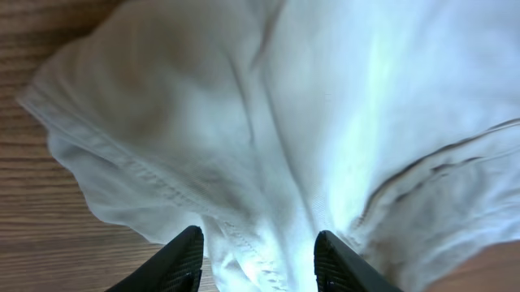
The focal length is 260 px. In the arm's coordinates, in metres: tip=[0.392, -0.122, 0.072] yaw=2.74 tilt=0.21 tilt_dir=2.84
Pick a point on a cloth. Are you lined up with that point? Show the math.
Cloth: pixel (273, 121)
Where the gripper would land: (233, 149)
Error right in the picture: about 0.022 m
Error up in the picture: about 0.022 m
Picture right, in the arm's axes = (cos(yaw), sin(yaw)) = (cos(2.74), sin(2.74)) = (-0.920, 0.391)
Picture up, in the arm's axes = (-sin(yaw), cos(yaw)) = (-0.391, -0.920)
Move = error right * picture right + error up * picture up = 0.022 * (-0.920, 0.391) + 0.022 * (-0.391, -0.920) = (-0.029, -0.012) m
Goal = tip + move = (0.392, -0.122) + (-0.029, -0.012) = (0.363, -0.134) m
Distance to move = sqrt((-0.029)^2 + (-0.012)^2) = 0.031 m
Lined up (within 0.02 m)? 0.031 >= 0.02, so no
